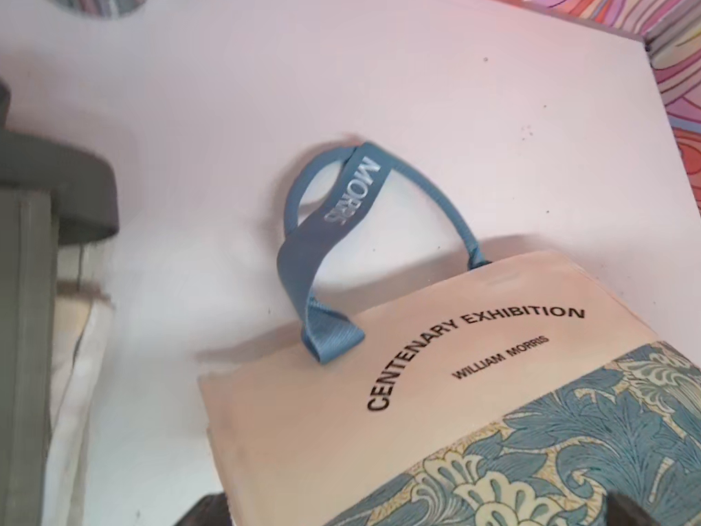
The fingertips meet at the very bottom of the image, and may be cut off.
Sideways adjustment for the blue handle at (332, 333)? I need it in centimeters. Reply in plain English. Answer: Maybe 5.3 cm to the left.
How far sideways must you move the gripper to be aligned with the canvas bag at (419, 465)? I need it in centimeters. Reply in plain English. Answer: About 0.4 cm to the right, I think.
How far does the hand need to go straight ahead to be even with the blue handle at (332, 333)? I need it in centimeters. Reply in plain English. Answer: Something like 19.5 cm.
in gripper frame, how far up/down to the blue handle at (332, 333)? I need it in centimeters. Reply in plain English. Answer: You'd move 9.3 cm down.
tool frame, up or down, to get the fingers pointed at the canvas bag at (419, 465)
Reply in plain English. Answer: Move down.
